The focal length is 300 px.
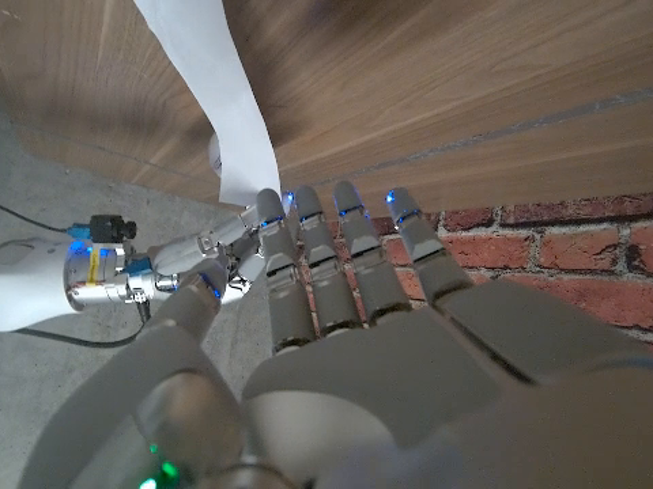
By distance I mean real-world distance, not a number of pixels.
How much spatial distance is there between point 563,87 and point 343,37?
187 millimetres

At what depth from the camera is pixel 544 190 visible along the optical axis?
0.501m

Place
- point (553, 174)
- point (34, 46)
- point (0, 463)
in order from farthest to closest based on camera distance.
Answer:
point (0, 463) > point (553, 174) > point (34, 46)

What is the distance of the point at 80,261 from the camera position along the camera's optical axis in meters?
0.278

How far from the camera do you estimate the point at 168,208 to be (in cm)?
75.6

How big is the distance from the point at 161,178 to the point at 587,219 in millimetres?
769

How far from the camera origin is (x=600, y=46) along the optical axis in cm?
24.2

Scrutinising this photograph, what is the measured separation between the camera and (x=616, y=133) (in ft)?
1.133

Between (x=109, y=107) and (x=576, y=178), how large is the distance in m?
0.614

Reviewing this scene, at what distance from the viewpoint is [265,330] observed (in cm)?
93.3

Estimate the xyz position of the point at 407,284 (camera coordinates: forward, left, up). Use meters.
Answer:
(0.713, -0.175, -0.084)

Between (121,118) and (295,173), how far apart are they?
27.0 centimetres

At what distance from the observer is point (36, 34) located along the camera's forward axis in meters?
0.242

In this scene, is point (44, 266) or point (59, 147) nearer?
point (44, 266)

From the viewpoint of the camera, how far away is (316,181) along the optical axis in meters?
0.554

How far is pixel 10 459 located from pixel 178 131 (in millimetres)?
767

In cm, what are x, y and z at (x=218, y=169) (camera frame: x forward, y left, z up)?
(35.9, 13.5, 8.6)

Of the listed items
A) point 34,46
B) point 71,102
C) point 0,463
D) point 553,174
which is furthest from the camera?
point 0,463

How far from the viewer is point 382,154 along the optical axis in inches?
16.73

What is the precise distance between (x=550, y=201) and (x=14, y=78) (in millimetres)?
758

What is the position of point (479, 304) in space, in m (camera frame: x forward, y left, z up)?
(0.072, -0.033, -0.012)

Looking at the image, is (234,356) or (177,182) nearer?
(177,182)
